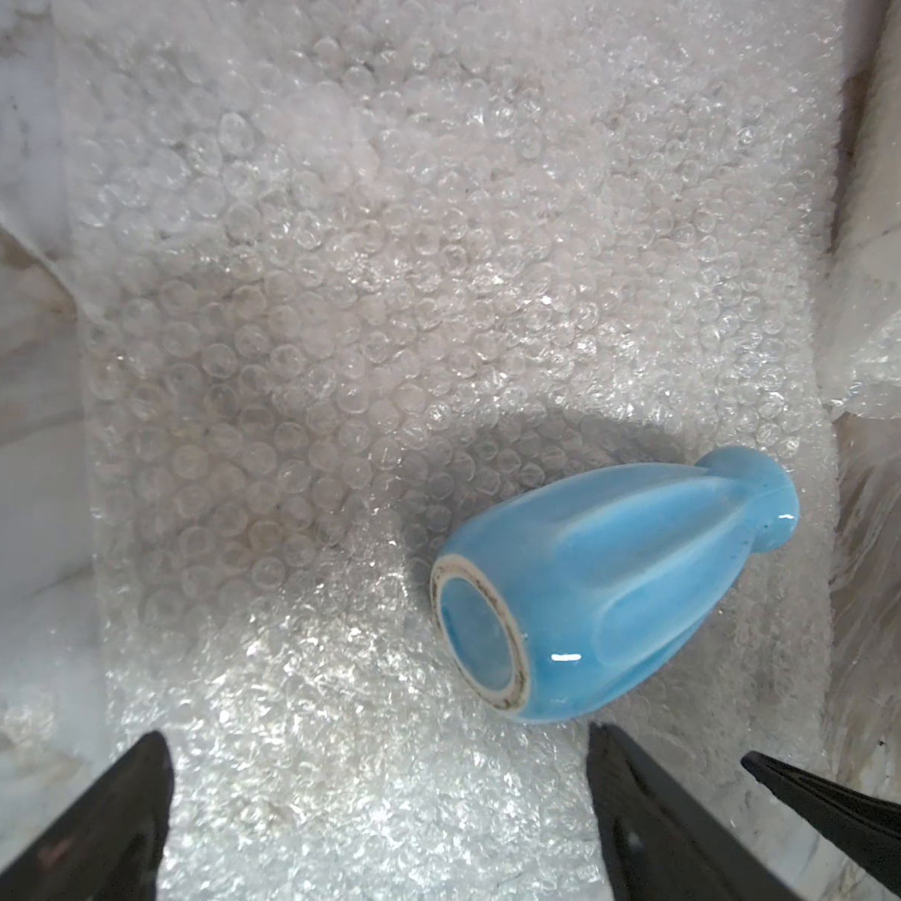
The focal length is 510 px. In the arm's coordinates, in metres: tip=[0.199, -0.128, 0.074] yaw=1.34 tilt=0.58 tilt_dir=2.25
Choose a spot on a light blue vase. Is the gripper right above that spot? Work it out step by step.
Light blue vase: pixel (581, 580)
Where the gripper would land: (311, 630)
Error right in the image: about 0.057 m
Error up in the image: about 0.021 m
Image right, in the arm's axes = (cos(yaw), sin(yaw)) = (cos(1.34), sin(1.34)) = (0.229, 0.973)
Image up, in the arm's axes = (-sin(yaw), cos(yaw)) = (-0.973, 0.229)
Move = error right * image right + error up * image up = 0.057 * (0.229, 0.973) + 0.021 * (-0.973, 0.229) = (-0.007, 0.060) m
Target = tip + move = (0.199, -0.128) + (-0.007, 0.060) = (0.192, -0.068) m
Distance to move = sqrt((-0.007)^2 + 0.060^2) = 0.060 m
Lined up (within 0.02 m)? 0.060 >= 0.02, so no
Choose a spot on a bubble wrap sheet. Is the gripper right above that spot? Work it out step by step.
Bubble wrap sheet: pixel (450, 239)
Where the gripper would land: (311, 630)
Error right in the image: about 0.046 m
Error up in the image: about 0.116 m
Image right, in the arm's axes = (cos(yaw), sin(yaw)) = (cos(1.34), sin(1.34)) = (0.229, 0.973)
Image up, in the arm's axes = (-sin(yaw), cos(yaw)) = (-0.973, 0.229)
Move = error right * image right + error up * image up = 0.046 * (0.229, 0.973) + 0.116 * (-0.973, 0.229) = (-0.102, 0.071) m
Target = tip + move = (0.199, -0.128) + (-0.102, 0.071) = (0.097, -0.057) m
Distance to move = sqrt((-0.102)^2 + 0.071^2) = 0.124 m
Lined up (within 0.02 m)? 0.124 >= 0.02, so no
